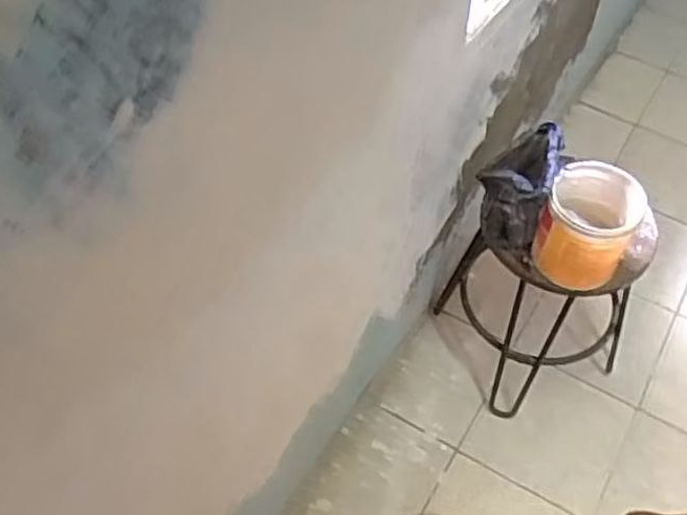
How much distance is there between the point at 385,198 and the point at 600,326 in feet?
2.562

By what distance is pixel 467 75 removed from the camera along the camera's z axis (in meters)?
1.347

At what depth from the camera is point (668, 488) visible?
60.82 inches

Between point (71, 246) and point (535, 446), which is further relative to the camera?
point (535, 446)

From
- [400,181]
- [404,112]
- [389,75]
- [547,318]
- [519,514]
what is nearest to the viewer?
[389,75]

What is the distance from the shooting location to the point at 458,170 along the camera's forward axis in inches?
59.12

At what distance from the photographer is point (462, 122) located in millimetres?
1424

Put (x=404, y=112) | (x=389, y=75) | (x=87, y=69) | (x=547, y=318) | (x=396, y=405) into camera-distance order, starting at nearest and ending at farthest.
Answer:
1. (x=87, y=69)
2. (x=389, y=75)
3. (x=404, y=112)
4. (x=396, y=405)
5. (x=547, y=318)

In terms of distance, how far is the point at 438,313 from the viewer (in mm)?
1841

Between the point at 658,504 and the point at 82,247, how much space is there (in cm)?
133.4

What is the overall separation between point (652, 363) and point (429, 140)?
86.4 cm

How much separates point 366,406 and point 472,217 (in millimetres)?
481

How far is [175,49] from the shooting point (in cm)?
61.1

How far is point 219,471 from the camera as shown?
1087 millimetres

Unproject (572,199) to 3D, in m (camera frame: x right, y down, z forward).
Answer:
(0.401, -0.102, 1.350)

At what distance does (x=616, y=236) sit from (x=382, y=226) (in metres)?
0.376

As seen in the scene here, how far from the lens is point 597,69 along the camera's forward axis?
7.940 ft

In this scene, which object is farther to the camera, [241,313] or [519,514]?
[519,514]

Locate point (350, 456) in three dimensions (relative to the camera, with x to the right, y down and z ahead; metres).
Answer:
(0.014, 0.410, 1.604)

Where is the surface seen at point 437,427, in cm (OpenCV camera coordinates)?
(19.9, 36.0, 164.3)

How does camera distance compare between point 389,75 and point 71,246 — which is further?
point 389,75

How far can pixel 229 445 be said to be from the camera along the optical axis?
109.7 centimetres

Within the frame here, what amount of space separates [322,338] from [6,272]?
74.7 cm
